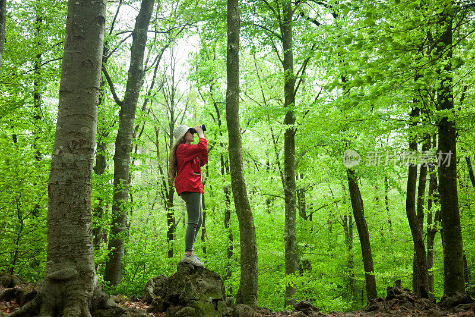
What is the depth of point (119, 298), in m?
4.602
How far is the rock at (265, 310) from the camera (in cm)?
555.5
